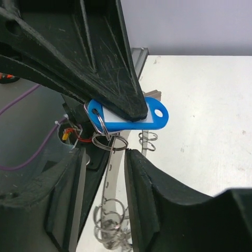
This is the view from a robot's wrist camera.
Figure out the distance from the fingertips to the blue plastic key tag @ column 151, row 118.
0.039 meters
